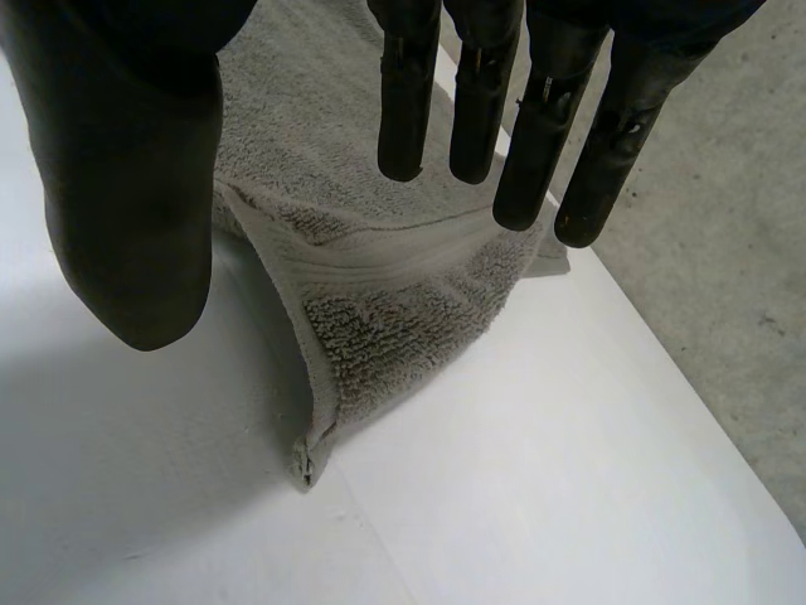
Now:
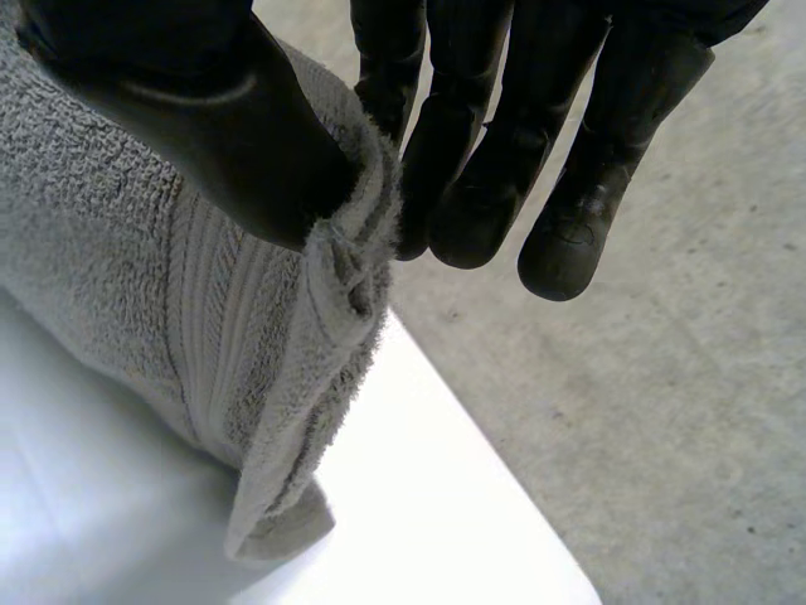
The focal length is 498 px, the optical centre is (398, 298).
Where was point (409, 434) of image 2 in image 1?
[601, 325]
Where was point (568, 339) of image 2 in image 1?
[797, 225]
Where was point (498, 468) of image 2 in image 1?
[680, 379]
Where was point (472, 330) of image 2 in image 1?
[657, 215]
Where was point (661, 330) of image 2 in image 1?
out of view
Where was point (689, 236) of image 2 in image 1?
out of view
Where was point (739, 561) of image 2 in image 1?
out of view
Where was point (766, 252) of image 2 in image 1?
out of view
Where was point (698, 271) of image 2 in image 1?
out of view
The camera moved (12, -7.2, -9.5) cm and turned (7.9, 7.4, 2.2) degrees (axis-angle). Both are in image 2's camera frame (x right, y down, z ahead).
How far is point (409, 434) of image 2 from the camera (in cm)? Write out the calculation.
In image 1: (601, 325)
Lens distortion: small
With the camera's turn undone = (601, 325) rotated by (-7.9, -7.4, -2.2) degrees = (534, 386)
Disparity in x = 534 - 409 = 125 px
Pixels from centre = 534 - 398 = 136 px
Depth = (focal length · move right - pixels from centre · move ahead) / disparity = (498 · 12 - 136 · (-9.5)) / 125 = (5976 - (-1292)) / 125 = 7268 / 125 = 58.1 cm
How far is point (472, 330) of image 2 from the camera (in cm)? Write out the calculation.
In image 1: (657, 215)
Lens distortion: small
With the camera's turn undone = (657, 215) rotated by (-7.9, -7.4, -2.2) degrees = (575, 279)
Disparity in x = 575 - 472 = 103 px
Pixels from centre = 575 - 398 = 177 px
Depth = (focal length · move right - pixels from centre · move ahead) / disparity = (498 · 12 - 177 · (-9.5)) / 103 = (5976 - (-1681.5)) / 103 = 7657.5 / 103 = 74.3 cm
